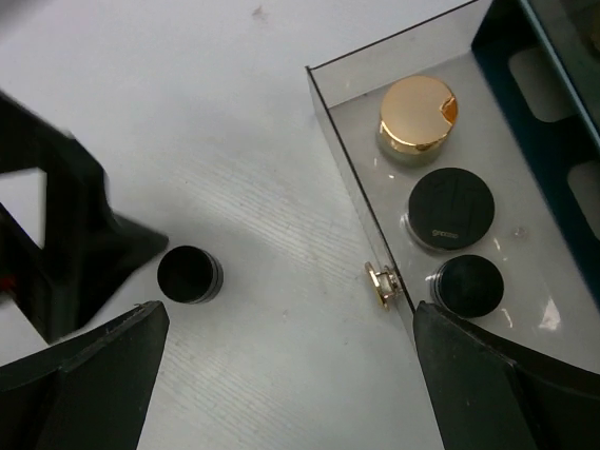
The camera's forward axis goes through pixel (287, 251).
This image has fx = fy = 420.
(1) What translation vector, in m, points from the camera to the black compact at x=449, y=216? Axes: x right, y down, z forward.
Solution: (0.119, -0.025, 0.304)
(2) Relative to the camera, what is the 3D location of the gold-lidded jar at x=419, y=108? Give three values in m along the axes x right, y down, z forward.
Solution: (0.096, -0.104, 0.300)
